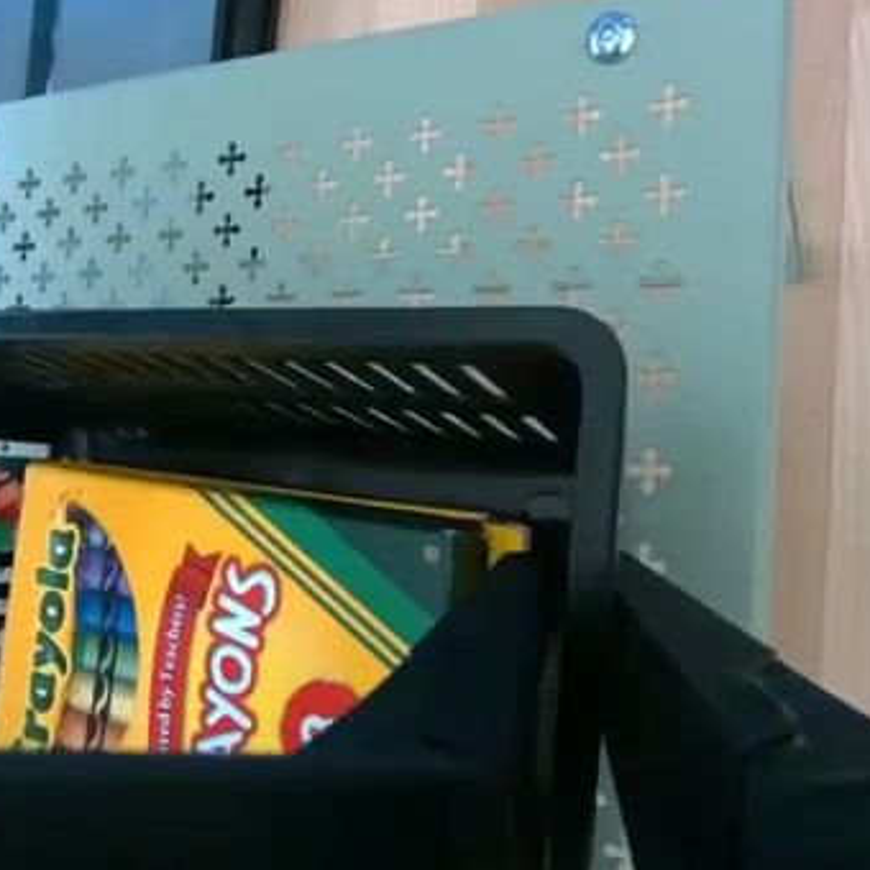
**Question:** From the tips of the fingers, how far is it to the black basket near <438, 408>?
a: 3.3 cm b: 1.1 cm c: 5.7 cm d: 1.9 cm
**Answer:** a

